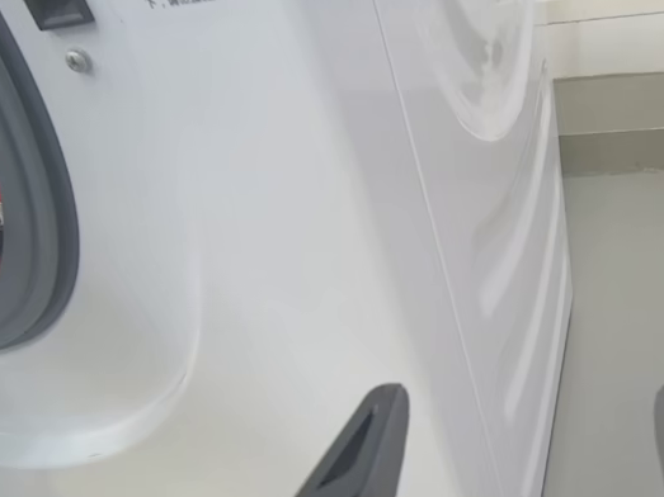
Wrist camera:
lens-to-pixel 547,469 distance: 49.2 cm.
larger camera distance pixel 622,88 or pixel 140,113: Pixel 622,88.
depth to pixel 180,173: 23.0 cm.
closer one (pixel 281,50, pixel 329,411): Pixel 281,50.
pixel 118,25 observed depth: 22.5 cm.
